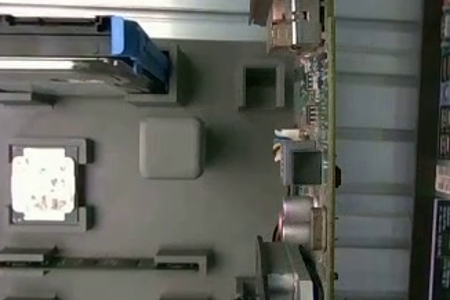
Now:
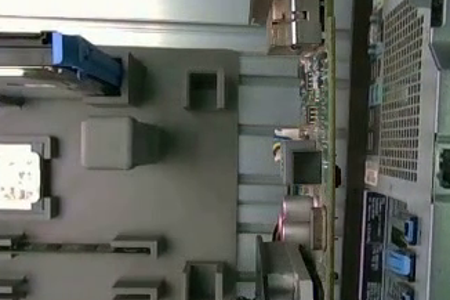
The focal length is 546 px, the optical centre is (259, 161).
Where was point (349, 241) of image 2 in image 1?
[419, 256]
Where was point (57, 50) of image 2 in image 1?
[117, 38]
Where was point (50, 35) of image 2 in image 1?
[108, 20]
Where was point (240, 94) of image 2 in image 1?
[296, 92]
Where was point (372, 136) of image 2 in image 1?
[447, 139]
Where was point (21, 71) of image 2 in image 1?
[70, 63]
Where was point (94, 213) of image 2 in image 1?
[134, 224]
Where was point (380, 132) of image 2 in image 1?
out of view
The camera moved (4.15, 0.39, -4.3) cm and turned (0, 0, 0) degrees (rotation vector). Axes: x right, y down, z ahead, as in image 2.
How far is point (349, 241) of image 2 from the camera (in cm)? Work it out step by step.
Match in image 1: (419, 256)
Lens distortion: small
With the camera's turn undone = (419, 256) rotated by (0, 0, 0) degrees = (419, 256)
Disparity in x = 419 - 349 = 70 px
Pixels from centre = 419 - 259 = 160 px
Depth = (focal length * move right - pixels from centre * move ahead) / disparity = (546 * 4.15 - 160 * (-4.3)) / 70 = (2265.9 - (-688)) / 70 = 2953.9 / 70 = 42.2 cm
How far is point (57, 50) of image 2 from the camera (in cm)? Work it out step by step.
Match in image 1: (117, 38)
Lens distortion: small
With the camera's turn undone = (117, 38) rotated by (0, 0, 0) degrees = (117, 38)
Disparity in x = 117 - 57 = 60 px
Pixels from centre = 117 - 259 = -142 px
Depth = (focal length * move right - pixels from centre * move ahead) / disparity = (546 * 4.15 - (-142) * (-4.3)) / 60 = (2265.9 - 610.6) / 60 = 1655.3 / 60 = 27.6 cm
